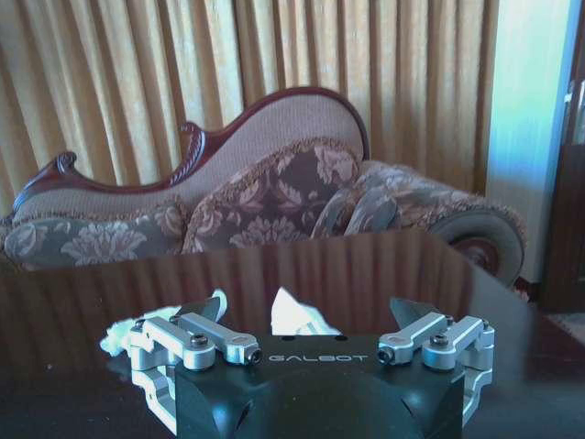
Tell me the distance between the spot at pixel (340, 71) and the spot at pixel (215, 212).
(A) 128 cm
(B) 266 cm
A
Work out how far the spot at pixel (215, 212) is from the camera's viewpoint.
(A) 141 cm
(B) 278 cm
A
Guess how far the spot at pixel (442, 38) is from the lens.
(A) 70 cm
(B) 123 cm
(C) 215 cm
C
Does the spot at pixel (332, 209) or the spot at pixel (340, 71) sit farther from the camera?
(A) the spot at pixel (332, 209)
(B) the spot at pixel (340, 71)
B
What's the camera depth reading for the spot at pixel (450, 152)?
(A) 234 cm
(B) 418 cm
A
How much is the distance from the spot at pixel (450, 152) to the spot at pixel (332, 209)?
(A) 107 cm
(B) 212 cm
(C) 151 cm
C
What's the length of the vector from the spot at pixel (442, 38) to the spot at pixel (132, 53)?
(A) 179 cm
(B) 341 cm
A
